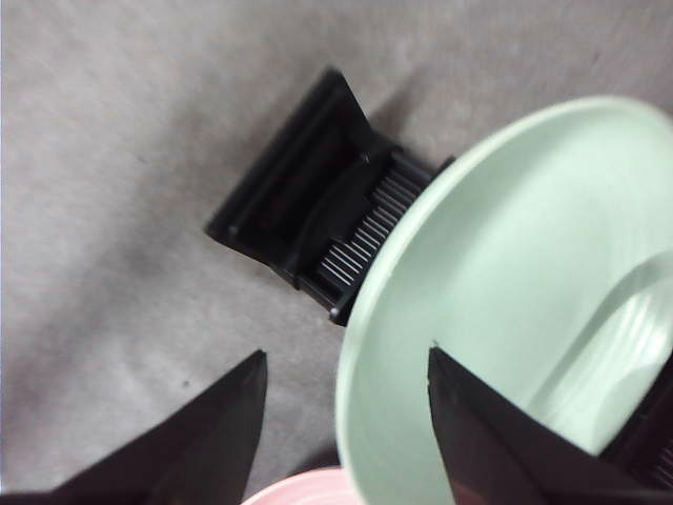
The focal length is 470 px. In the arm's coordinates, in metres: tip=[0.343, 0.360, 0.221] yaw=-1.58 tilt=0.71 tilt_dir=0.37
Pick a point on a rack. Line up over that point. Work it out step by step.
Rack: pixel (304, 215)
Where the gripper would land: (397, 372)
Offset right in the picture ≈ -0.069 m
Offset up in the picture ≈ 0.095 m
Picture right, in the arm's axes = (cos(yaw), sin(yaw)) = (cos(-1.58), sin(-1.58)) = (-0.009, -1.000)
Picture up, in the arm's axes = (-sin(yaw), cos(yaw)) = (1.000, -0.009)
Move = offset right × picture right + offset up × picture up = -0.069 × (-0.009, -1.000) + 0.095 × (1.000, -0.009) = (0.096, 0.068) m
New position = tip + move = (0.343, 0.360) + (0.096, 0.068) = (0.439, 0.428) m
Distance to move = √(0.096² + 0.068²) = 0.118 m
Lined up already (within 0.02 m)? 0.118 ≥ 0.02, so no
